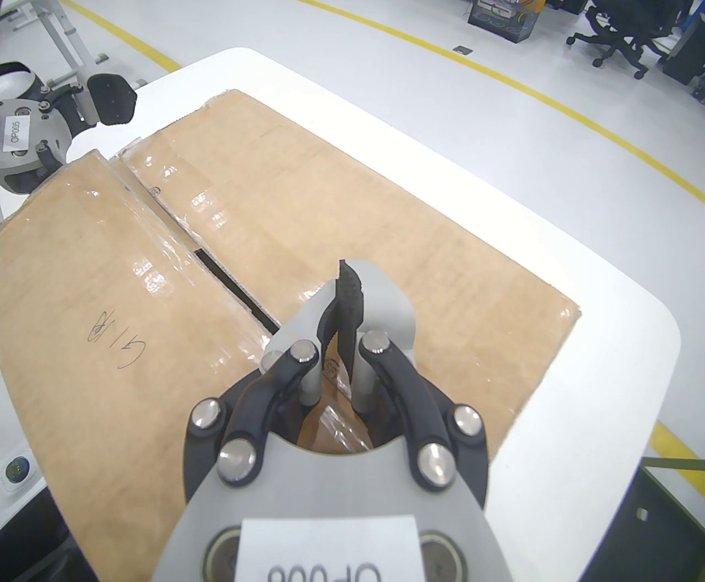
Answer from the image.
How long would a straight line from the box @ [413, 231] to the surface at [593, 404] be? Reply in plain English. My estimate is 289 millimeters.
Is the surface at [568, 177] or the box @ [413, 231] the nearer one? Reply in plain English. The box @ [413, 231], I think.
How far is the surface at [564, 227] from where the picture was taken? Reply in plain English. The depth is 1099 millimeters.
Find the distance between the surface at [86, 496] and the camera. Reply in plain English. Its depth is about 104 millimeters.
